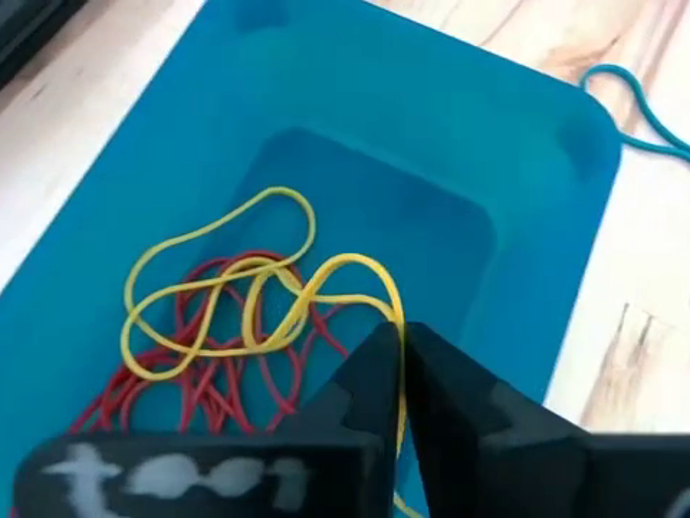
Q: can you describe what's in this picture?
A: a dark gripper holds a yellow rubber band over a blue tray with red rubber bands in it, and a teal band lies on the light wood table outside.
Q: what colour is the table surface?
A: light, pale wood
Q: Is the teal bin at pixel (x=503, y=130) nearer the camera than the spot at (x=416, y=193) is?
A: yes
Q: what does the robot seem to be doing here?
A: it seems to be sorting rubber bands into or out of a tray.
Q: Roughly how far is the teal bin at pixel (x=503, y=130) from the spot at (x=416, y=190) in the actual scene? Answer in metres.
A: 0.048 m
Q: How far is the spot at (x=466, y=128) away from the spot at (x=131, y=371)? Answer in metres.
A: 0.142 m
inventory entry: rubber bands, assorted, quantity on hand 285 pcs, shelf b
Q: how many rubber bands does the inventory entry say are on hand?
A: 285 pcs
